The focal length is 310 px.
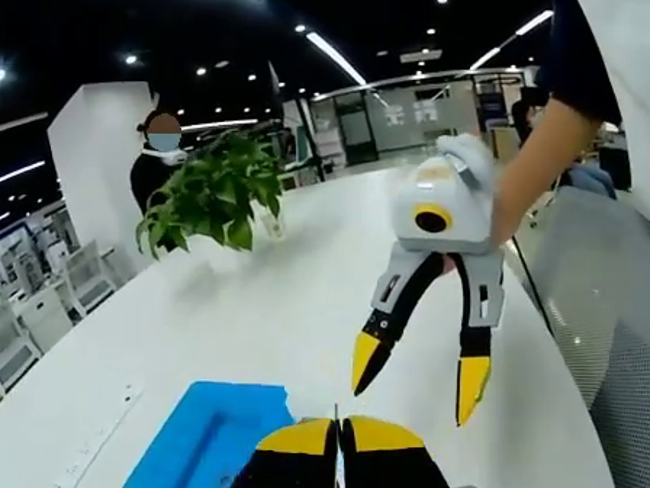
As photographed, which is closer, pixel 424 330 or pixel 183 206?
pixel 424 330

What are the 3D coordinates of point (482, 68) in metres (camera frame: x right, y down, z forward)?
(2.990, -3.547, 4.725)

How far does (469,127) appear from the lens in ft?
16.61

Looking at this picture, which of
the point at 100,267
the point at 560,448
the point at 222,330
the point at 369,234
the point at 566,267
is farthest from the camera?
the point at 100,267

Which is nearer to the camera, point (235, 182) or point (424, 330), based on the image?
point (424, 330)

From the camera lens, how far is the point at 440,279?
0.47 meters

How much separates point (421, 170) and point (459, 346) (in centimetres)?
22.0

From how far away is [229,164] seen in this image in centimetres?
67.8

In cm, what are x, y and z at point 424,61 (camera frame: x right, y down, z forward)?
(184.7, -359.1, 496.0)

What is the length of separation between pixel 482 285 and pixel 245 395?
0.24 meters

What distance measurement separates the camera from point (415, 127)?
5295 mm

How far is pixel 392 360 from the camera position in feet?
1.08

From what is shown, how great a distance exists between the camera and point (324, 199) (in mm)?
1328

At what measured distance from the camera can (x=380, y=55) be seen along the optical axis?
4883 millimetres

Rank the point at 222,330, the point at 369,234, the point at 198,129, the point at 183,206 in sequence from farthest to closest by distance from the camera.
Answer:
the point at 198,129, the point at 369,234, the point at 183,206, the point at 222,330

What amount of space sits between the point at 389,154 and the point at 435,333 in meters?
5.59

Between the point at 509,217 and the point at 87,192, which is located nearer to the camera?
the point at 509,217

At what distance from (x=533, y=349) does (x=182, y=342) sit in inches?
21.40

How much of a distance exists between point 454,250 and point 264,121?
5.54 metres

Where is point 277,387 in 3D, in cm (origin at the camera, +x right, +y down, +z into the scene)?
(-4.5, 13.2, 26.1)

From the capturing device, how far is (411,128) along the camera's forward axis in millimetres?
5318

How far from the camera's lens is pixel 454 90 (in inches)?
195.09

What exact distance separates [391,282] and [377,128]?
18.712ft
